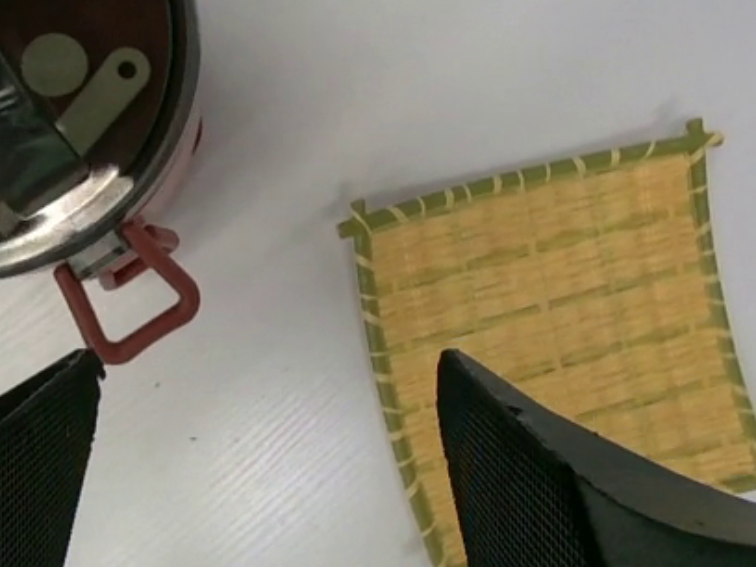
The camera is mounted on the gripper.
Which direction, left or right, aligns the end effector with the arched handle at (115, 352)?
Answer:
Hmm, left.
Along the gripper's pointing direction, how far is the fingertip plane from the arched handle at (115, 352)?
Answer:
4 cm from the fingertips.
